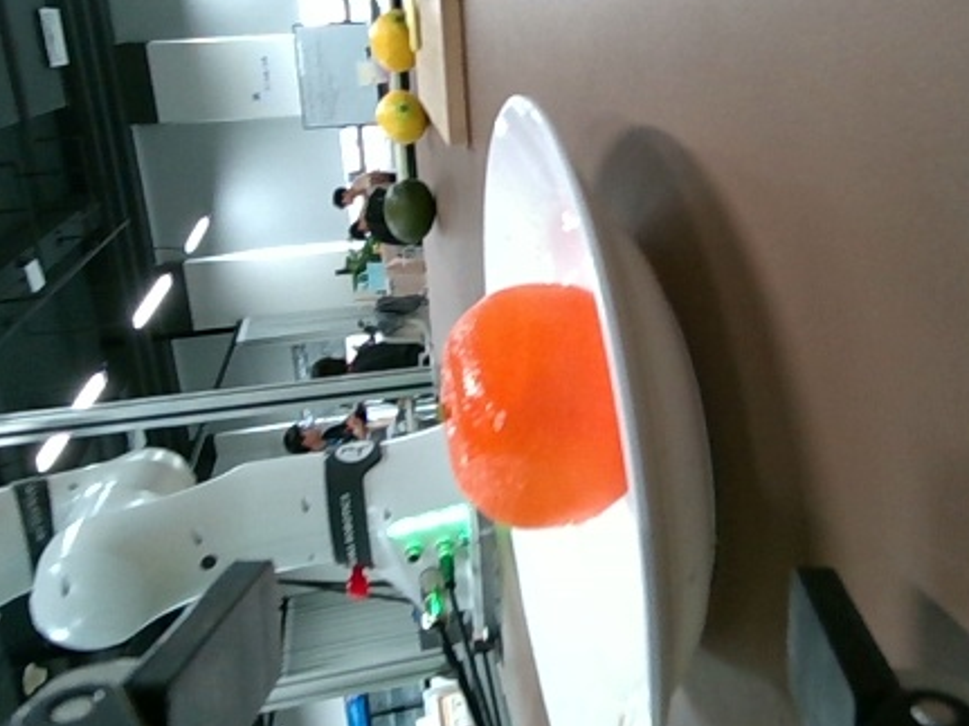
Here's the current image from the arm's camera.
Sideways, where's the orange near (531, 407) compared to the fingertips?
0.7 centimetres to the left.
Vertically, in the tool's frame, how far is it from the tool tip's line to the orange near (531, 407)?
1.2 centimetres up.
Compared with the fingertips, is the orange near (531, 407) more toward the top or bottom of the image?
Top.
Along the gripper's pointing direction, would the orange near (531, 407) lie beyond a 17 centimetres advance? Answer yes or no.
No.
